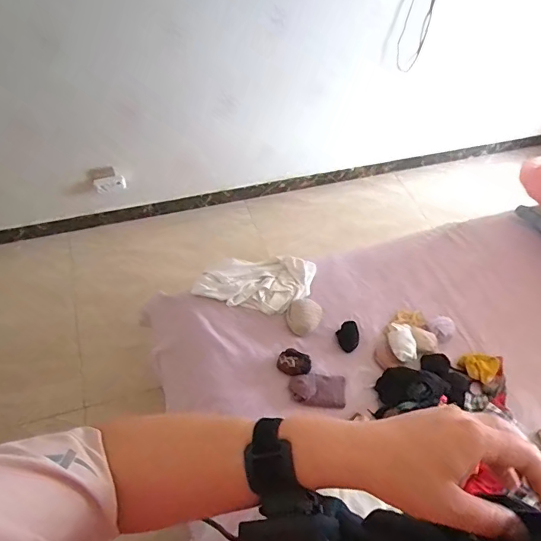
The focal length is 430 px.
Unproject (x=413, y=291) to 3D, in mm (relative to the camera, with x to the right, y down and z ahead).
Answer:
(409, 61, 1230)

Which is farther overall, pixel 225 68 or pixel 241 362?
pixel 225 68

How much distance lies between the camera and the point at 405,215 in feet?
6.668

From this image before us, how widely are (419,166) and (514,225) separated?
0.848m

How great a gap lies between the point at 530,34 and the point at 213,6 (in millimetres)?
1397

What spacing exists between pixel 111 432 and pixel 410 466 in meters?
0.227

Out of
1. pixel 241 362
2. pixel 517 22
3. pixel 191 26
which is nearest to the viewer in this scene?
pixel 241 362

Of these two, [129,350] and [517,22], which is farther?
[517,22]

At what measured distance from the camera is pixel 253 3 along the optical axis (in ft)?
4.566

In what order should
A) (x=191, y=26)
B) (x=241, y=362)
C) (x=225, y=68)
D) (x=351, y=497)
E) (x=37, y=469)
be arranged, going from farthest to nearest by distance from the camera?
(x=225, y=68)
(x=191, y=26)
(x=241, y=362)
(x=351, y=497)
(x=37, y=469)

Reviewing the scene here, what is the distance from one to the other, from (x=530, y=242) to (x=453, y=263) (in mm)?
242

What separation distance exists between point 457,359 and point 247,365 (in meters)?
0.517

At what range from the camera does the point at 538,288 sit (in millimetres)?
1264

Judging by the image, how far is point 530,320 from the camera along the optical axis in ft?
4.005

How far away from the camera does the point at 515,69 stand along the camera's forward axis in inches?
78.00

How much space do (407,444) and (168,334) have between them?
39.76 inches

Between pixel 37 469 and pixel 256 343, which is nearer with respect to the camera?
pixel 37 469

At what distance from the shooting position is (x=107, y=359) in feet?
5.247

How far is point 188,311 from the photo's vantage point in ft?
3.818

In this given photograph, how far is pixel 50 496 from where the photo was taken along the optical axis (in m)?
0.271

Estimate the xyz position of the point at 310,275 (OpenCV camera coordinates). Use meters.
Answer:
(0.106, 0.014, 1.142)

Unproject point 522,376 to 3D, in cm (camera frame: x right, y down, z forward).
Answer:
(65.9, 28.0, 113.0)

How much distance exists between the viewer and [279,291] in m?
1.113
